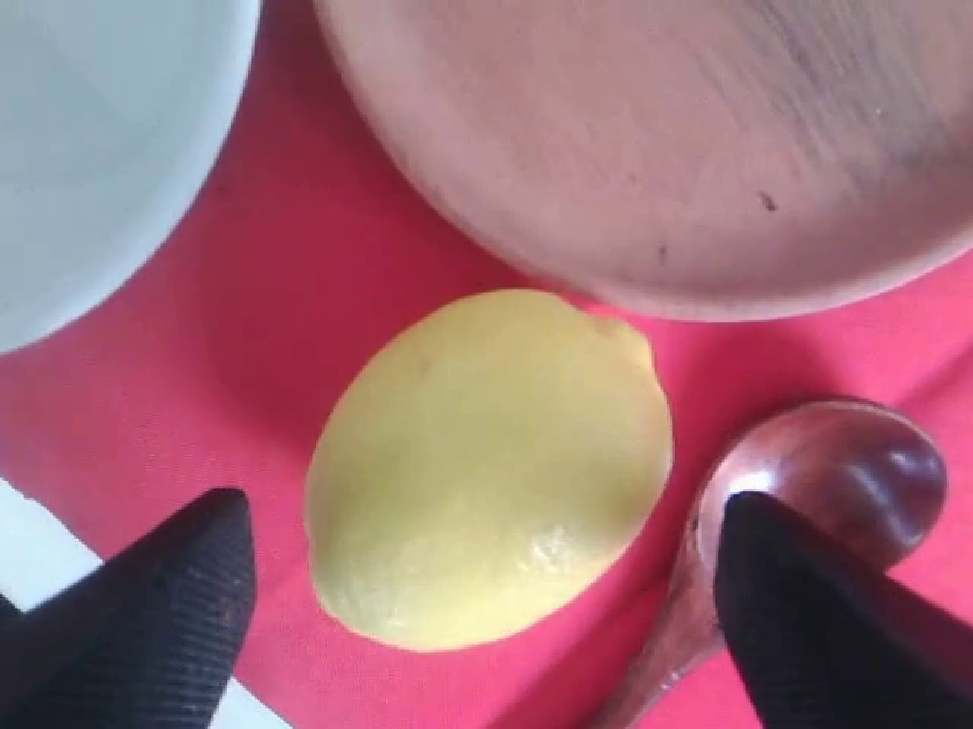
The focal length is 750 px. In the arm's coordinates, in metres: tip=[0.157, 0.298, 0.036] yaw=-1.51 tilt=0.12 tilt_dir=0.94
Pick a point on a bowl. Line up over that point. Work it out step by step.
Bowl: pixel (90, 151)
Going straight down, the gripper lands at: (493, 544)
Gap right in the image ≈ -0.084 m
Gap up in the image ≈ 0.057 m
Image right, in the arm's axes = (cos(yaw), sin(yaw)) = (cos(-1.51), sin(-1.51)) = (0.061, -0.998)
Image up, in the arm's axes = (-sin(yaw), cos(yaw)) = (0.998, 0.061)
Move = gap right × image right + gap up × image up = -0.084 × (0.061, -0.998) + 0.057 × (0.998, 0.061) = (0.052, 0.087) m
Target = tip + move = (0.157, 0.298) + (0.052, 0.087) = (0.209, 0.385) m
Distance to move = √(0.052² + 0.087²) = 0.101 m
Already lined up (within 0.02 m)? 0.101 ≥ 0.02, so no
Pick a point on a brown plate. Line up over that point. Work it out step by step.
Brown plate: pixel (654, 138)
Going straight down, the gripper lands at: (493, 544)
Gap right in the image ≈ 0.026 m
Gap up in the image ≈ 0.064 m
Image right, in the arm's axes = (cos(yaw), sin(yaw)) = (cos(-1.51), sin(-1.51)) = (0.061, -0.998)
Image up, in the arm's axes = (-sin(yaw), cos(yaw)) = (0.998, 0.061)
Move = gap right × image right + gap up × image up = 0.026 × (0.061, -0.998) + 0.064 × (0.998, 0.061) = (0.065, -0.022) m
Target = tip + move = (0.157, 0.298) + (0.065, -0.022) = (0.222, 0.276) m
Distance to move = √(0.065² + (-0.022)²) = 0.069 m
Already lined up (within 0.02 m)? 0.069 ≥ 0.02, so no
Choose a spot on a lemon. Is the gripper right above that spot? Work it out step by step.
Lemon: pixel (488, 463)
Going straight down, the gripper lands at: (493, 544)
Gap right in the image ≈ -0.001 m
Gap up in the image ≈ 0.015 m
Image right, in the arm's axes = (cos(yaw), sin(yaw)) = (cos(-1.51), sin(-1.51)) = (0.061, -0.998)
Image up, in the arm's axes = (-sin(yaw), cos(yaw)) = (0.998, 0.061)
Move = gap right × image right + gap up × image up = -0.001 × (0.061, -0.998) + 0.015 × (0.998, 0.061) = (0.015, 0.002) m
Target = tip + move = (0.157, 0.298) + (0.015, 0.002) = (0.172, 0.300) m
Distance to move = √(0.015² + 0.002²) = 0.015 m
Lined up (within 0.02 m)? 0.015 < 0.02, so yes
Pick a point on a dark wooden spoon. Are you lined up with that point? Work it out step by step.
Dark wooden spoon: pixel (820, 486)
Going straight down, the gripper lands at: (493, 544)
Gap right in the image ≈ 0.062 m
Gap up in the image ≈ -0.001 m
Image right, in the arm's axes = (cos(yaw), sin(yaw)) = (cos(-1.51), sin(-1.51)) = (0.061, -0.998)
Image up, in the arm's axes = (-sin(yaw), cos(yaw)) = (0.998, 0.061)
Move = gap right × image right + gap up × image up = 0.062 × (0.061, -0.998) + (-0.001) × (0.998, 0.061) = (0.003, -0.062) m
Target = tip + move = (0.157, 0.298) + (0.003, -0.062) = (0.160, 0.236) m
Distance to move = √(0.003² + (-0.062)²) = 0.062 m
Lined up (within 0.02 m)? 0.062 ≥ 0.02, so no
